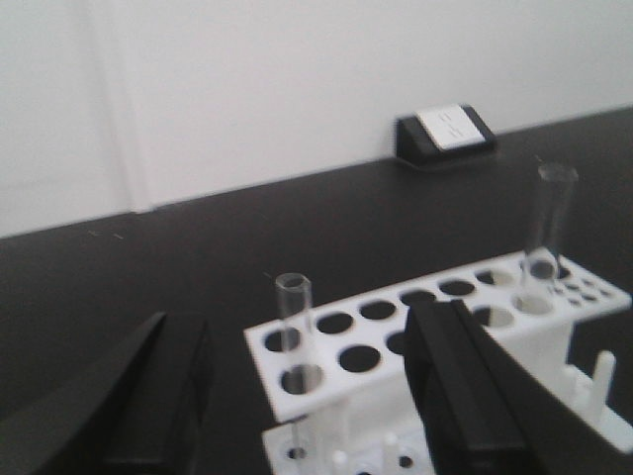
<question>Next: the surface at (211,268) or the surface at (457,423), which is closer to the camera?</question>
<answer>surface at (457,423)</answer>
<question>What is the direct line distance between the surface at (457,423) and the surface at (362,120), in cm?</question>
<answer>75.8</answer>
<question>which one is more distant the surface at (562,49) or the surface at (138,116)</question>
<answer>surface at (562,49)</answer>
